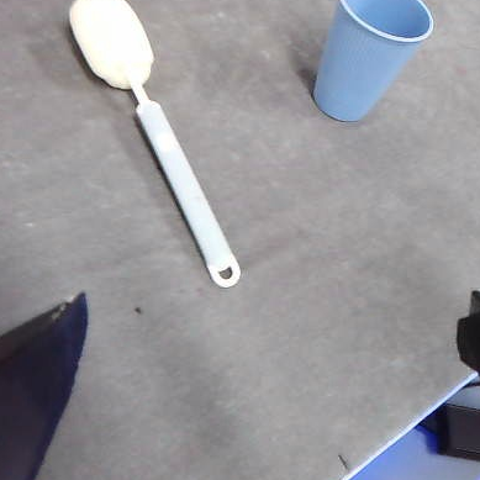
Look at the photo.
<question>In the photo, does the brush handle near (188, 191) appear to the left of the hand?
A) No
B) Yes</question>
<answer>B)</answer>
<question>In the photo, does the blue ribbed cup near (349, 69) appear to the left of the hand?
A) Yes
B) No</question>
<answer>B)</answer>
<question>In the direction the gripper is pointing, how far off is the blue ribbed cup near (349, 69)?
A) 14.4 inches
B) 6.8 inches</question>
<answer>A)</answer>
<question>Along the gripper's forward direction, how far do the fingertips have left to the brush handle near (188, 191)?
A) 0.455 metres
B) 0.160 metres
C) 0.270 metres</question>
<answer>C)</answer>
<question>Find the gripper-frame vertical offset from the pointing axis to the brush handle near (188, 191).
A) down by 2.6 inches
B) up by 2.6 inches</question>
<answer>A)</answer>
